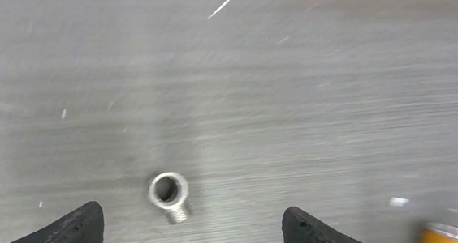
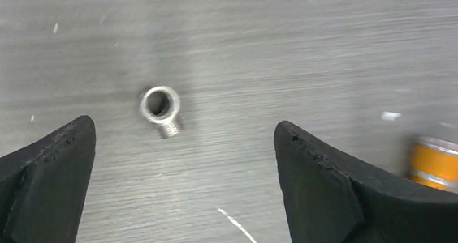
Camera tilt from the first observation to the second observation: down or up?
down
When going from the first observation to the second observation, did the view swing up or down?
down
